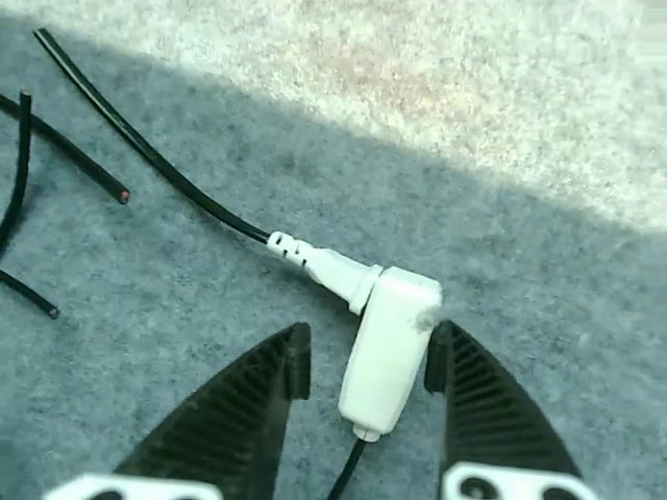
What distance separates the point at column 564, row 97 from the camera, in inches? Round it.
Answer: Approximately 6 inches
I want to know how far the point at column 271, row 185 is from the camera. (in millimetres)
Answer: Approximately 179 millimetres
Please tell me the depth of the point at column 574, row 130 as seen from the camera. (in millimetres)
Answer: Approximately 163 millimetres
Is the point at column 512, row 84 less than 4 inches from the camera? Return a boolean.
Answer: False
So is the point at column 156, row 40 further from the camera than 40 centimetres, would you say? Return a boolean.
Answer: False
